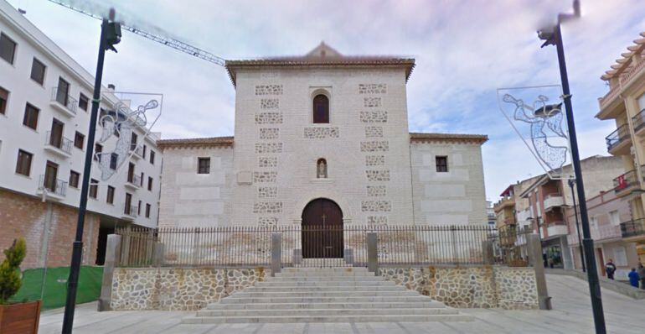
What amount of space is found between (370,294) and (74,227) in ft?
64.5

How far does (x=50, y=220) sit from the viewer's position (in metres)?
20.8

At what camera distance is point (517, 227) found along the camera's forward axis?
12531mm

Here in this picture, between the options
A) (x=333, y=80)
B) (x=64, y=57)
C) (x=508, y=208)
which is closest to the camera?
(x=333, y=80)

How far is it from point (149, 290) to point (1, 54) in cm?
1362

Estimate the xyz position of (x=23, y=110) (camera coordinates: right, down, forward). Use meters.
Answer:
(-13.68, -2.58, 18.73)

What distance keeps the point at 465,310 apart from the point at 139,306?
29.2 feet

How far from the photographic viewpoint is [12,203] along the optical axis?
18.4 m

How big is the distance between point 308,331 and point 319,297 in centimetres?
221

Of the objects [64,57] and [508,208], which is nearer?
[64,57]

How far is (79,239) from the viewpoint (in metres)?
6.61

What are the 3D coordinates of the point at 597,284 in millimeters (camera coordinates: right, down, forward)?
(3923, 1678, 5848)

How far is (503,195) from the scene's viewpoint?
2050 inches

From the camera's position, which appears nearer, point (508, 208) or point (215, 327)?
point (215, 327)

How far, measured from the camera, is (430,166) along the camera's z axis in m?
15.9

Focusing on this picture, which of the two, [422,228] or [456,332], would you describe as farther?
[422,228]

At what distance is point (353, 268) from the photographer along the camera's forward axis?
12.0 meters

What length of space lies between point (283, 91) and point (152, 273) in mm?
8657

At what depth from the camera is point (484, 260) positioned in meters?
12.3

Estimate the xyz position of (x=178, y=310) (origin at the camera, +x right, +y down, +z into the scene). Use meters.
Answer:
(-3.98, 3.98, 11.37)

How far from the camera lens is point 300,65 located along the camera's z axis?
16.9 m

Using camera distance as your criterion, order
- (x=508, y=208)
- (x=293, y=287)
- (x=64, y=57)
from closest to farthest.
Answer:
1. (x=293, y=287)
2. (x=64, y=57)
3. (x=508, y=208)

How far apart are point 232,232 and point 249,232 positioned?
24.2 inches
